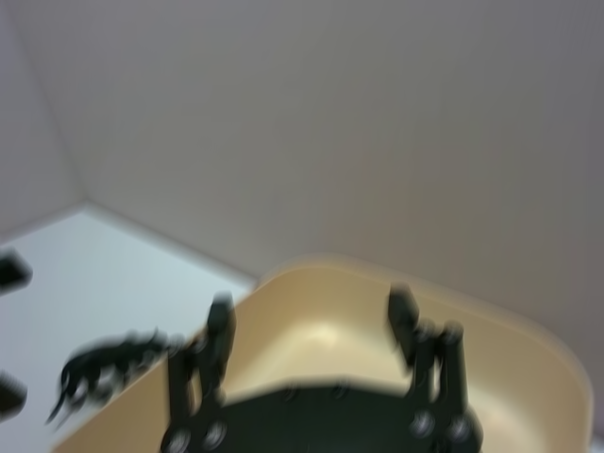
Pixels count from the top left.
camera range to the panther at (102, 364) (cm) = 32.6
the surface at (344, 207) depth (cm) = 31.5
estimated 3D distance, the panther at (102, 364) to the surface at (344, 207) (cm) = 25.4
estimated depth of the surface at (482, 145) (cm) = 22.3
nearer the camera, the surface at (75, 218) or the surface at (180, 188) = surface at (180, 188)
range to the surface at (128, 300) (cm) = 47.0
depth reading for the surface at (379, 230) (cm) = 30.5
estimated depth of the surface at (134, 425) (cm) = 25.7
